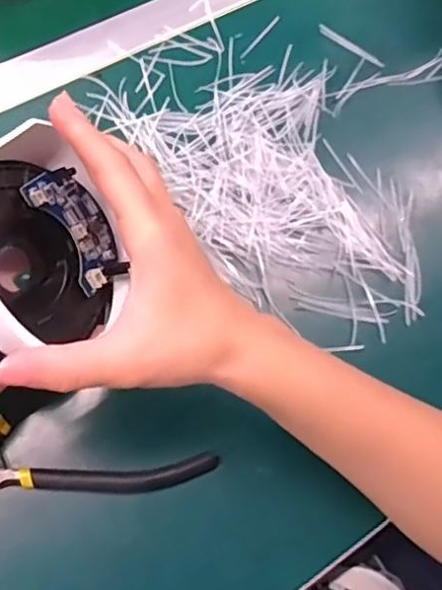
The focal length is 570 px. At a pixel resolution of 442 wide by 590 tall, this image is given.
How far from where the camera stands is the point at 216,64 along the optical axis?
41.9 cm

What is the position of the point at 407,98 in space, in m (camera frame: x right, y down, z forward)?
(0.142, -0.151, 0.438)

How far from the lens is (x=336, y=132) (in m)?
0.414

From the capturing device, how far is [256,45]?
431 mm

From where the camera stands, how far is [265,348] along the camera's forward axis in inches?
9.92

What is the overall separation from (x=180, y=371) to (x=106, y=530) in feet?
0.409

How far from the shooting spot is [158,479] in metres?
0.320

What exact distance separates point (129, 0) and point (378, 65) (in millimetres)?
804

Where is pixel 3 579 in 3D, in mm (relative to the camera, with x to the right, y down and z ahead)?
(-111, 144, 295)

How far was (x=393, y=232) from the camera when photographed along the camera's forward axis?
1.302ft

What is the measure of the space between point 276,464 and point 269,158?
20.0cm

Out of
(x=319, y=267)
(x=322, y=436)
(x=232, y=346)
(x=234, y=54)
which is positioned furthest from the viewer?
(x=234, y=54)

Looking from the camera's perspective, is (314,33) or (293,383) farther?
(314,33)

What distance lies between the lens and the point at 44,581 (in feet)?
0.976

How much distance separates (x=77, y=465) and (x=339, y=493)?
0.141 metres

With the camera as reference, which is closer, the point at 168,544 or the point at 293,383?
the point at 293,383

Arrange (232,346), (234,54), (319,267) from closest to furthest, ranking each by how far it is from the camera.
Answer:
1. (232,346)
2. (319,267)
3. (234,54)

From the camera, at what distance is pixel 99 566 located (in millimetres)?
302

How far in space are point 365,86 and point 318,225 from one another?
130 mm

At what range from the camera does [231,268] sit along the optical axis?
1.202 feet

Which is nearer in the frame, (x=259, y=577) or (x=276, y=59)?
(x=259, y=577)

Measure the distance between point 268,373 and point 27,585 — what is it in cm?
17.0

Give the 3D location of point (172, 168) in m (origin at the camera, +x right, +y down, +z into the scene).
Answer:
(-0.033, -0.087, 0.382)
